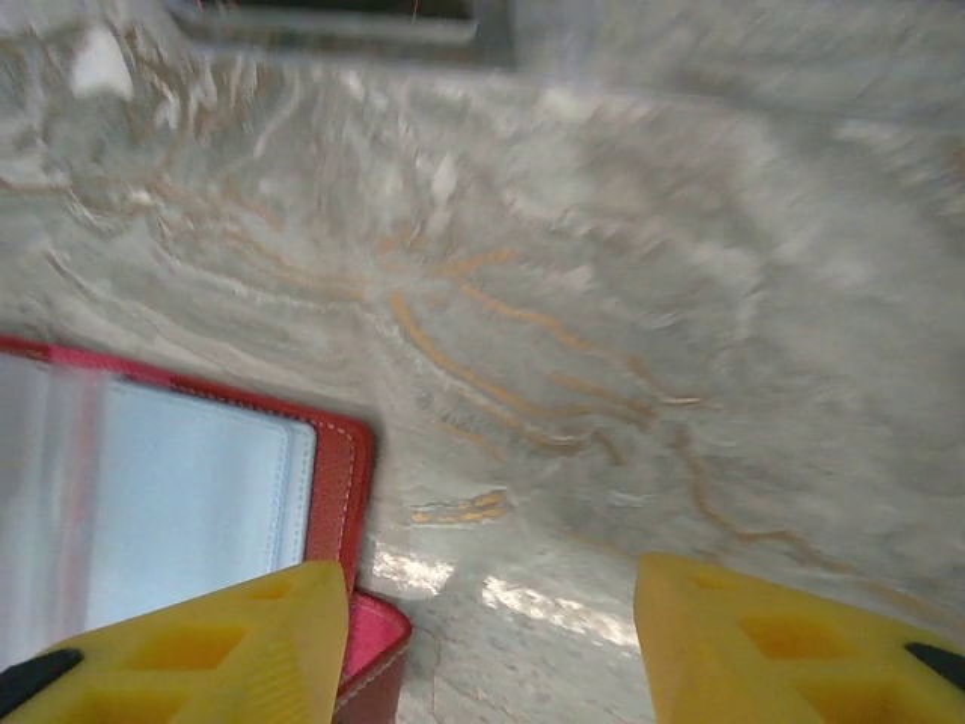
The straight-line distance between the gripper tips and the wallet is 102 mm.
